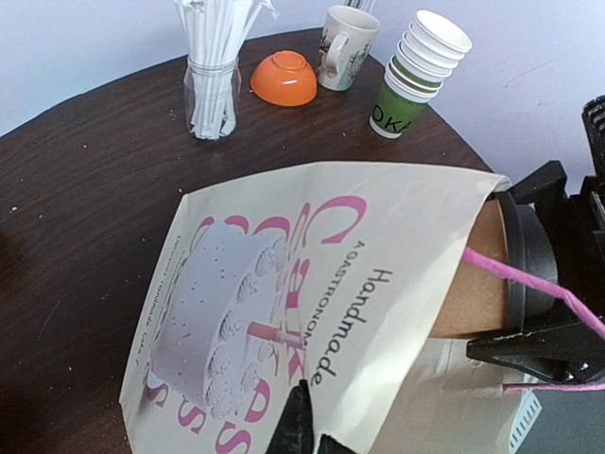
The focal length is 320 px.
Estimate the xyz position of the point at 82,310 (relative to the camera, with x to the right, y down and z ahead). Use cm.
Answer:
(-25.2, 8.2, 28.2)

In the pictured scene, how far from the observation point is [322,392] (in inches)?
2.87

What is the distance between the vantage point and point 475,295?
132 millimetres

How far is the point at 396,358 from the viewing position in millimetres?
73

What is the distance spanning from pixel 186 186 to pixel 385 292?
35.7cm

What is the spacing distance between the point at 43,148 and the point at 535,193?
0.587 m

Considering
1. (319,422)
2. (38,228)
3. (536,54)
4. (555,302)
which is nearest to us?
(319,422)

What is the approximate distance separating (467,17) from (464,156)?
290 millimetres

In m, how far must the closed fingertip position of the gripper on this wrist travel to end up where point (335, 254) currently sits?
0.048

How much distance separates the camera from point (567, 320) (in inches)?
4.50

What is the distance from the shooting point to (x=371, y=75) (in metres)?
0.596

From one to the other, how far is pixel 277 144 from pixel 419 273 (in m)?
0.401

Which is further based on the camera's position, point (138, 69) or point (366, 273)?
point (138, 69)

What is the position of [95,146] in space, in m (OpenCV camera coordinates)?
(-0.311, -0.130, 0.375)

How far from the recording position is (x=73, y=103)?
40.0 cm

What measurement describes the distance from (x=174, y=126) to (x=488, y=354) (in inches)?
18.25

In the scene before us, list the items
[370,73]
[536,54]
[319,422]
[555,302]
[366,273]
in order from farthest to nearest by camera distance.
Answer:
[370,73]
[536,54]
[555,302]
[366,273]
[319,422]

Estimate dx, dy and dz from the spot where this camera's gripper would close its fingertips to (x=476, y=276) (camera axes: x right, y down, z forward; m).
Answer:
(0.075, -0.034, 0.038)

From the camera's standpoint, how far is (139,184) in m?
0.366

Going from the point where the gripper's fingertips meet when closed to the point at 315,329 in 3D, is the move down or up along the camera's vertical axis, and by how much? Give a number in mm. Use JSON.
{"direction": "up", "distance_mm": 25}

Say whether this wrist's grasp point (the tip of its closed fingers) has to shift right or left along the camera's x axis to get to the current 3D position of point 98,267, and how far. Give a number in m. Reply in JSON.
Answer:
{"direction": "left", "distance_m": 0.245}

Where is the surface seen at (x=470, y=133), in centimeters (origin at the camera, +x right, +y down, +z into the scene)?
(34.7, -22.4, 61.2)

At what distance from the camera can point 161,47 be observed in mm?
460

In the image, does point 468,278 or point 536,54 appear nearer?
point 468,278

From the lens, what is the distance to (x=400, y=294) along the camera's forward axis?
7.9 centimetres

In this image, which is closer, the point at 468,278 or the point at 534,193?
the point at 468,278

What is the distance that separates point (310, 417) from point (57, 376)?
13.27 inches
